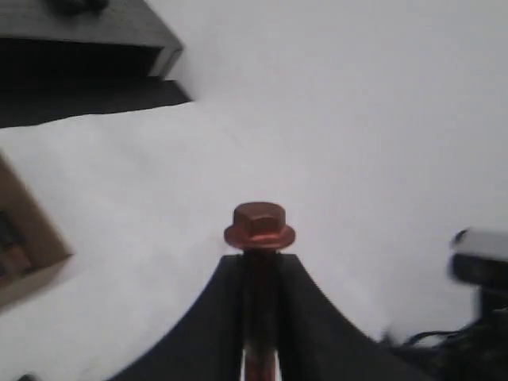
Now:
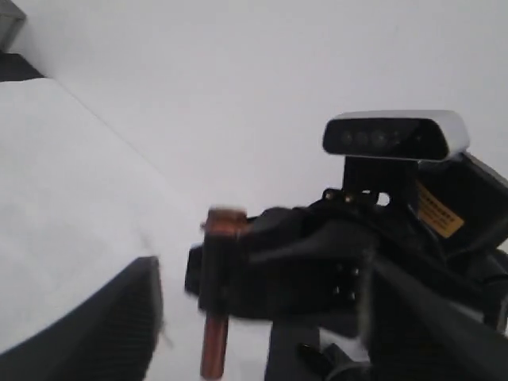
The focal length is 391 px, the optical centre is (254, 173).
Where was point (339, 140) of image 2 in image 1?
moved
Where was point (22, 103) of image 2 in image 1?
[174, 124]
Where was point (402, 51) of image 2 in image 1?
out of view
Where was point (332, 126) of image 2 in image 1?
moved
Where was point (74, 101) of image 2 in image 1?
[215, 123]
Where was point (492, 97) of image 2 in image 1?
out of view
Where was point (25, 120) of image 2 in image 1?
[176, 139]
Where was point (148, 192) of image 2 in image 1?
hidden
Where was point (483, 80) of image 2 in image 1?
out of view
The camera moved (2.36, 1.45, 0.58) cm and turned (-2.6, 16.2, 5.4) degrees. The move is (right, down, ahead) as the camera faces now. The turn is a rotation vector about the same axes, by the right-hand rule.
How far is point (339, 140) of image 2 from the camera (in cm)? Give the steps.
Same point in image 1: it moved, so can't triangulate
Depth ≈ 21.6 cm
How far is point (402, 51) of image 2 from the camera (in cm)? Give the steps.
Same point in image 1: out of view, so can't triangulate
Depth ≈ 54.8 cm
